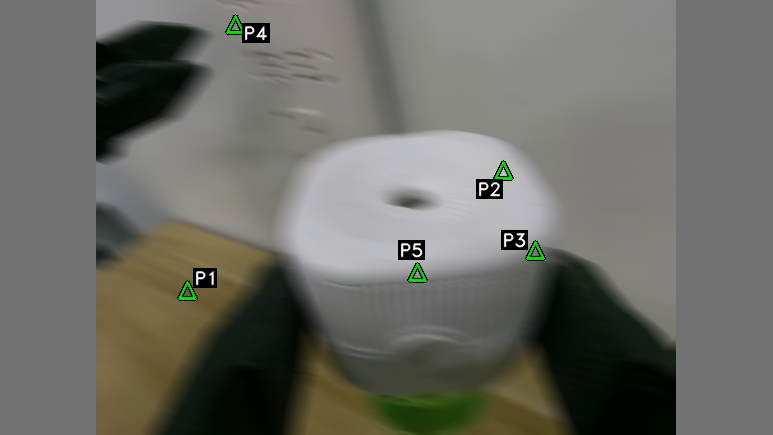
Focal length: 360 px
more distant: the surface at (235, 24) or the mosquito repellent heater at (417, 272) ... surface at (235, 24)
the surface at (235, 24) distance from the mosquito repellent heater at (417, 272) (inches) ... 10.0
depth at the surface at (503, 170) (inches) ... 3.2
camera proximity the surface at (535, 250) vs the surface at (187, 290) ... surface at (535, 250)
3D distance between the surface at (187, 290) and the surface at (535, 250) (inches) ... 18.5
